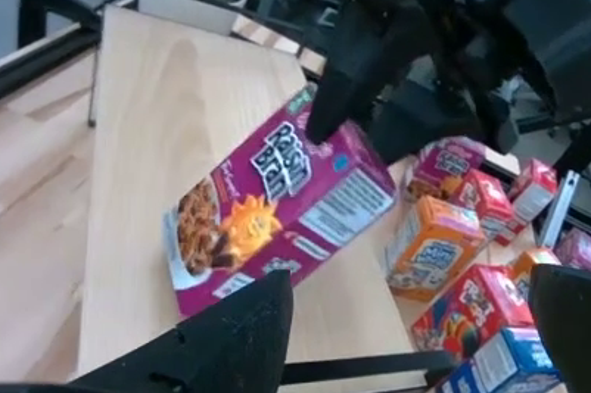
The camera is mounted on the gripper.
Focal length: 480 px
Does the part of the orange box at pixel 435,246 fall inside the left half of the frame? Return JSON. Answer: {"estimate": "no"}
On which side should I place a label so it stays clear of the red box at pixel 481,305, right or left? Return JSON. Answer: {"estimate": "left"}
